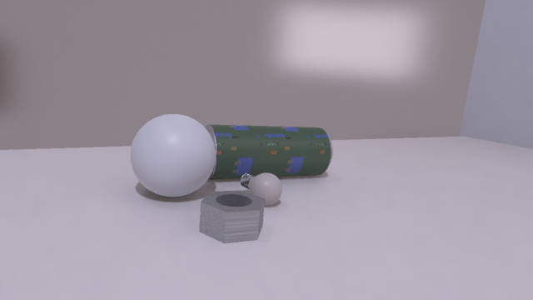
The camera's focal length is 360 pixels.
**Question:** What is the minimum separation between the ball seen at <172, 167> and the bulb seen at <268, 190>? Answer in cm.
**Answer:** 2.5 centimeters

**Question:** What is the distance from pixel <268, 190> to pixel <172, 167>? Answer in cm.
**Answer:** 7.4 centimeters

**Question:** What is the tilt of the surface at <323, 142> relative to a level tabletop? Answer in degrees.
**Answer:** 58 degrees

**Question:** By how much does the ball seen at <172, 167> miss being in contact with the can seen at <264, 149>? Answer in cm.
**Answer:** 0.7 centimeters

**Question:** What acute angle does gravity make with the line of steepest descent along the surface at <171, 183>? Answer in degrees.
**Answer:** 27 degrees

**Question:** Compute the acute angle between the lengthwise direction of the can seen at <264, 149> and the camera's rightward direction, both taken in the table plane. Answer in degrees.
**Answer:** 25 degrees

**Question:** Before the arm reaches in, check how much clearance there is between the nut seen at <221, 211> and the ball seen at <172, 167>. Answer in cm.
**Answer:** 2.6 centimeters

